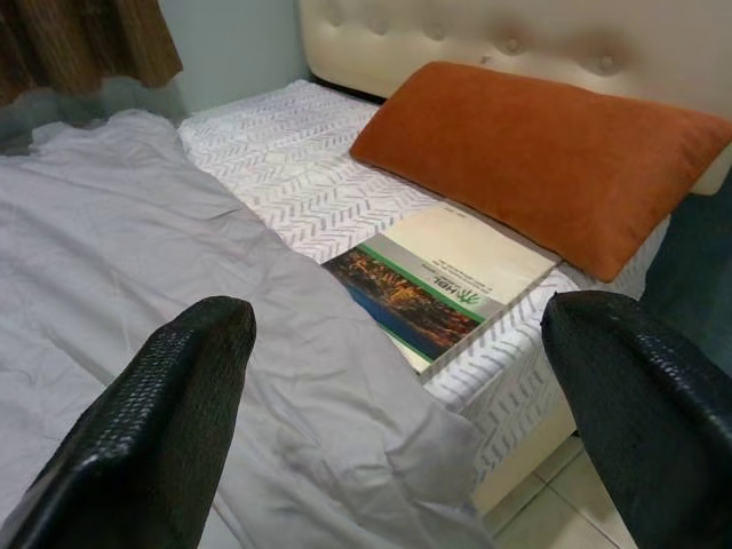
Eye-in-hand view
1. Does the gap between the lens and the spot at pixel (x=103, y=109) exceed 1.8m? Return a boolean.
False
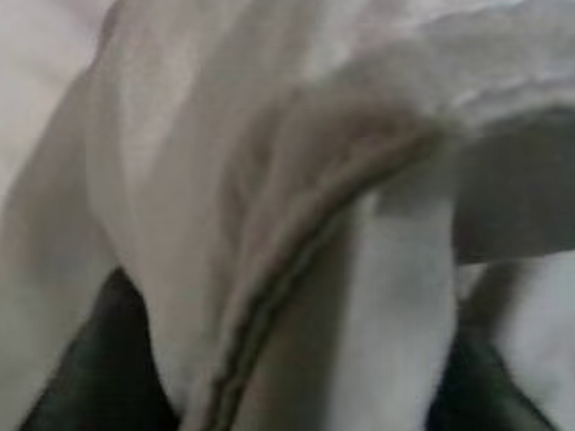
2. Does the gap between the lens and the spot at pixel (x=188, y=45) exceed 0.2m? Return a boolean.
False
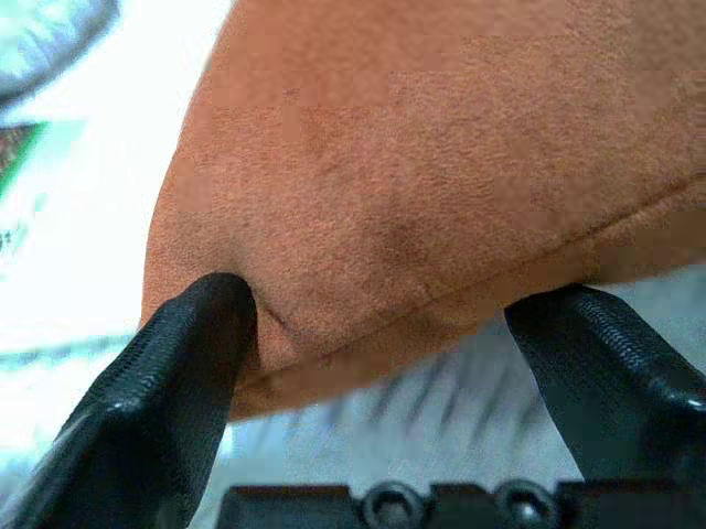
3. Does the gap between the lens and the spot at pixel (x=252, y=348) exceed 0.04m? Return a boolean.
True
